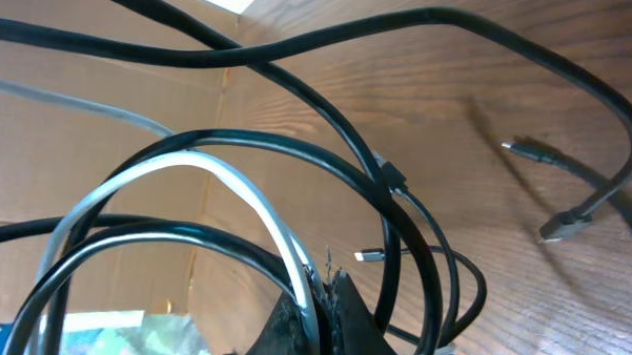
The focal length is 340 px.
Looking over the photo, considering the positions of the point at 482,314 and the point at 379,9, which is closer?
the point at 482,314

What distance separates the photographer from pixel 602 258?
18.9 centimetres

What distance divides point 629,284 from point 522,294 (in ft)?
0.182

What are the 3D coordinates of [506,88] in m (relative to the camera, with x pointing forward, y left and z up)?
(0.252, -0.140, 0.065)

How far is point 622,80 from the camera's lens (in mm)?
195

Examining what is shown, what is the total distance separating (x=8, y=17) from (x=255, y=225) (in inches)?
25.91

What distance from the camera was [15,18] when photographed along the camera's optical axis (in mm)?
681

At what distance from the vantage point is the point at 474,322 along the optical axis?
0.797ft

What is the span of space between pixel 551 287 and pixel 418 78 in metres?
0.208

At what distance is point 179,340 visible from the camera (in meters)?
0.897

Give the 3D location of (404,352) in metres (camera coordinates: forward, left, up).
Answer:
(0.290, -0.075, -0.150)

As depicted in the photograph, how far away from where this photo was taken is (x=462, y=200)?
268 mm

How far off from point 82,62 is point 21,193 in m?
0.310

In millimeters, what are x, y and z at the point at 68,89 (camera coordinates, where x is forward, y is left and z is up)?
(734, 540, 192)

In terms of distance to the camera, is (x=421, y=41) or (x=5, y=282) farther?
(x=5, y=282)

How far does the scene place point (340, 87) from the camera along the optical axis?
441 mm

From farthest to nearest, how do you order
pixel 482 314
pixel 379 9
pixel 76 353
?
pixel 76 353, pixel 379 9, pixel 482 314

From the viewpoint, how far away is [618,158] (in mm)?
190

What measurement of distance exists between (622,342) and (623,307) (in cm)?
1.8

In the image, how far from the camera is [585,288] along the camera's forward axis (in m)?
0.193

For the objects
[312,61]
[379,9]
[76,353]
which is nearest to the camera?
[379,9]

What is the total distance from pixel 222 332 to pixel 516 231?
1.921 feet
